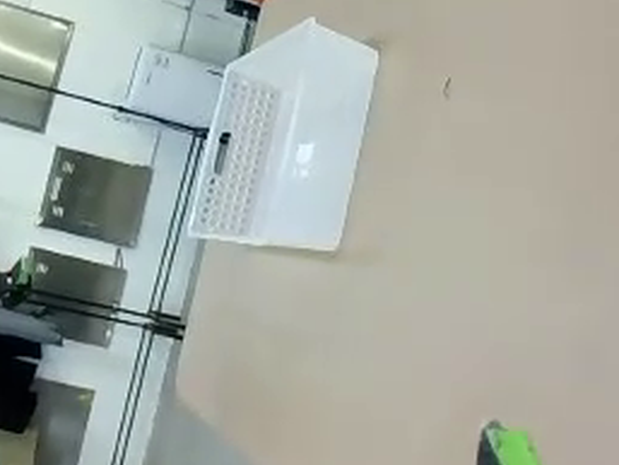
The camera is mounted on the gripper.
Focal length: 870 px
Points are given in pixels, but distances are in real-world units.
point 362,208 / point 237,295 distance:
12.0in
camera range gap point 239,222 over point 362,208:
10.5in
point 425,458 ↔ point 239,222 distance:
19.7in
point 237,295 depth value:
39.9in
point 458,266 distance from viewpoint:
23.4in
more distant: point 111,324 or point 425,458:
point 111,324
camera range to point 184,299:
170.7in
